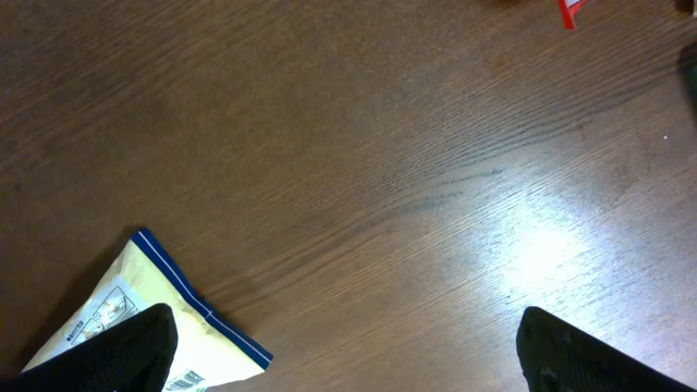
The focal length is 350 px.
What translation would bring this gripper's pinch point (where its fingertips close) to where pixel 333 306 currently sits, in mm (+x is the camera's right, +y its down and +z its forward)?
(-9, 57, 194)

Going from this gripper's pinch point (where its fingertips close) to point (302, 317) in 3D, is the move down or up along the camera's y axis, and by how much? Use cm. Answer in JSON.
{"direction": "down", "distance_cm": 6.6}

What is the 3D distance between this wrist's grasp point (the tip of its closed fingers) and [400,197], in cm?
18.4

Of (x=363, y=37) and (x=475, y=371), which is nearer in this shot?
(x=363, y=37)

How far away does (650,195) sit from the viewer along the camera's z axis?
287 millimetres

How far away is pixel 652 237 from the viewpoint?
0.976ft

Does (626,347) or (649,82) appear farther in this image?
(626,347)

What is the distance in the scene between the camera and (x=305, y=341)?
295 mm

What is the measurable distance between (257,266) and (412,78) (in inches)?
7.16

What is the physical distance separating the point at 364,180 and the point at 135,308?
19.9 cm

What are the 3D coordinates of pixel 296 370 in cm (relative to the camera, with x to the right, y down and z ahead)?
(-4.2, 15.1, 30.1)

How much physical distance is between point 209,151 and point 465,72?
0.192 metres

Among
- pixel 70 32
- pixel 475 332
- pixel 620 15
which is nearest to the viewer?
pixel 70 32

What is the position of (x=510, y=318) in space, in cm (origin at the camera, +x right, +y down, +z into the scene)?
(14.3, 10.8, 30.6)

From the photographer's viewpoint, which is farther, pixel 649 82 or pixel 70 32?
pixel 649 82

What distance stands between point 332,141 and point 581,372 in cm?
20.9

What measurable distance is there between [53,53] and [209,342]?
0.230 meters

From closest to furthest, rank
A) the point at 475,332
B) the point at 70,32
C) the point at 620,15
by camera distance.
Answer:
the point at 70,32
the point at 620,15
the point at 475,332

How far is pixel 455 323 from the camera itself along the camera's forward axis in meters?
0.302

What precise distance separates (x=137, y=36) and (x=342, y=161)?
0.525 ft

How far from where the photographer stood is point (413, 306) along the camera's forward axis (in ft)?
0.968

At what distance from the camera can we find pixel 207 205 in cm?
26.1

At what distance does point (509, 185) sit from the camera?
27.5 centimetres

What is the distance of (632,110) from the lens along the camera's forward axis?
269 millimetres

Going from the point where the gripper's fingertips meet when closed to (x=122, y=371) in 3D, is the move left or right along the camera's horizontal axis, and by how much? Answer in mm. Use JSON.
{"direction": "left", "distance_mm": 47}

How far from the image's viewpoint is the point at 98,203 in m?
0.255

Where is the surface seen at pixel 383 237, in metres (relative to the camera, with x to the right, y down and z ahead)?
(0.030, 0.034, 0.278)
